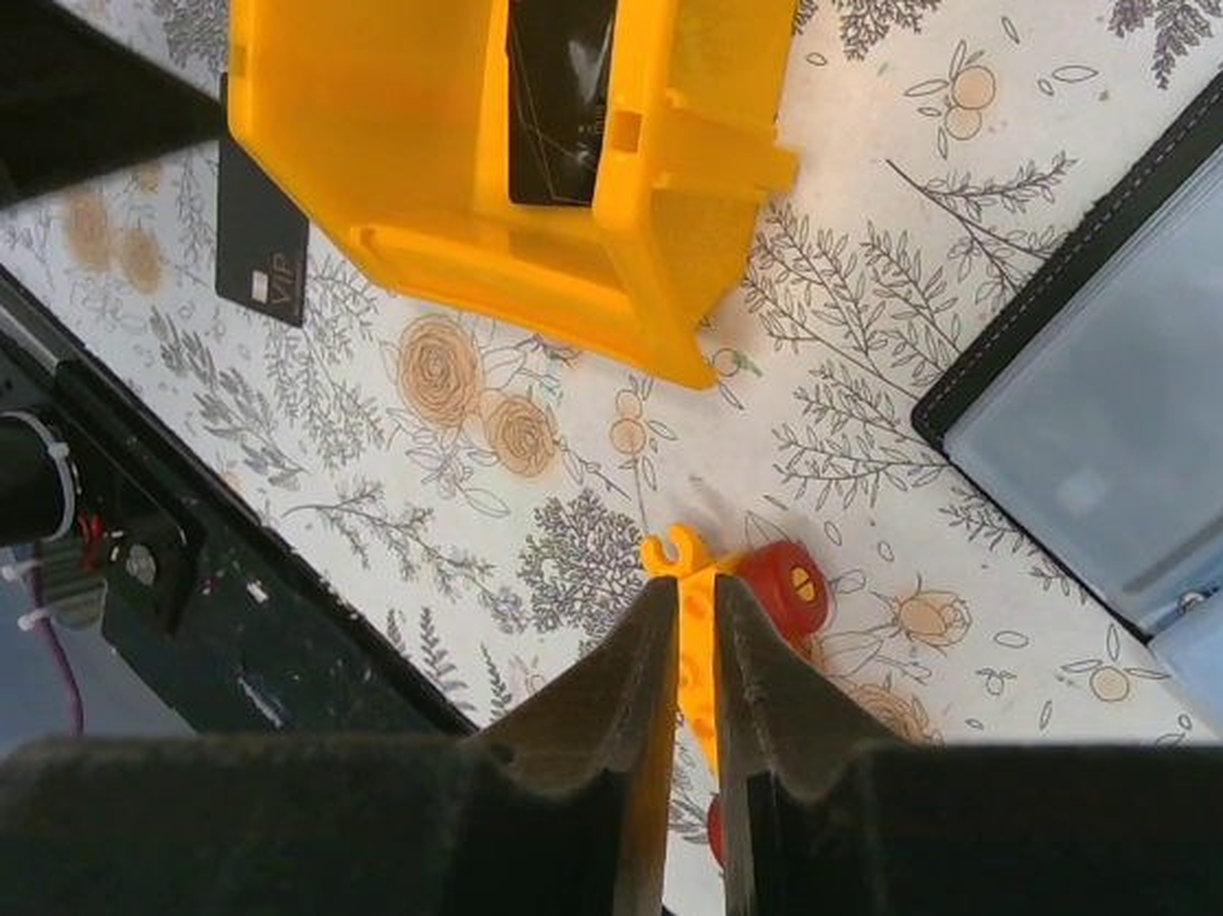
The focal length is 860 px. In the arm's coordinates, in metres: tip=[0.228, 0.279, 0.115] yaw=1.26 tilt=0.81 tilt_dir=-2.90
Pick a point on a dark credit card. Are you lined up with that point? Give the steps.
Dark credit card: pixel (562, 7)
Where the gripper would land if lowered straight down: (873, 491)
Offset right in the picture ≈ -0.092 m
Offset up in the picture ≈ 0.131 m
Picture right, in the arm's axes = (cos(yaw), sin(yaw)) = (cos(1.26), sin(1.26)) = (0.306, 0.952)
Picture up, in the arm's axes = (-sin(yaw), cos(yaw)) = (-0.952, 0.306)
Move = offset right * picture right + offset up * picture up = -0.092 * (0.306, 0.952) + 0.131 * (-0.952, 0.306) = (-0.153, -0.047) m
Goal = tip + move = (0.228, 0.279) + (-0.153, -0.047) = (0.075, 0.232) m
Distance to move = sqrt((-0.153)^2 + (-0.047)^2) = 0.160 m
Lined up (within 0.02 m)? 0.160 >= 0.02, so no
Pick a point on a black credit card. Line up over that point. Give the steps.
Black credit card: pixel (259, 233)
Where the gripper would land if lowered straight down: (873, 491)
Offset right in the picture ≈ -0.245 m
Offset up in the picture ≈ 0.077 m
Picture right, in the arm's axes = (cos(yaw), sin(yaw)) = (cos(1.26), sin(1.26)) = (0.306, 0.952)
Picture up, in the arm's axes = (-sin(yaw), cos(yaw)) = (-0.952, 0.306)
Move = offset right * picture right + offset up * picture up = -0.245 * (0.306, 0.952) + 0.077 * (-0.952, 0.306) = (-0.148, -0.210) m
Goal = tip + move = (0.228, 0.279) + (-0.148, -0.210) = (0.080, 0.069) m
Distance to move = sqrt((-0.148)^2 + (-0.210)^2) = 0.257 m
Lined up before moving (within 0.02 m)? 0.257 >= 0.02, so no
